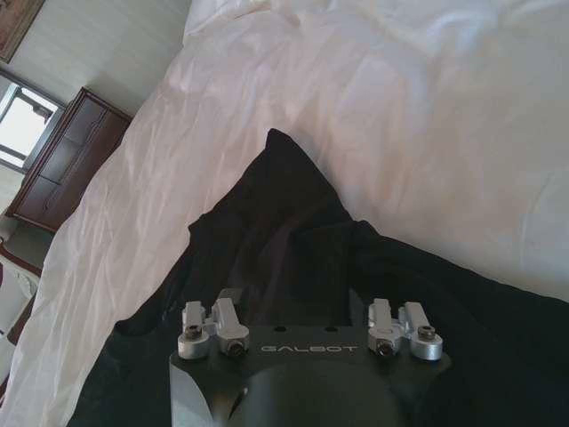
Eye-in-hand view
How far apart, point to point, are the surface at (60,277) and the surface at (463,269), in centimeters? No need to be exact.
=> 114 centimeters
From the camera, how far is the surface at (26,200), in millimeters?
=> 2681 millimeters
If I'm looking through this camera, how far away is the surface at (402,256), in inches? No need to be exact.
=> 8 inches
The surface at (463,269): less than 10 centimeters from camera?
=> no
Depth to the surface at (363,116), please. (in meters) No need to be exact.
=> 0.31 meters
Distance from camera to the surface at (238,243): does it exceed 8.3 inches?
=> yes
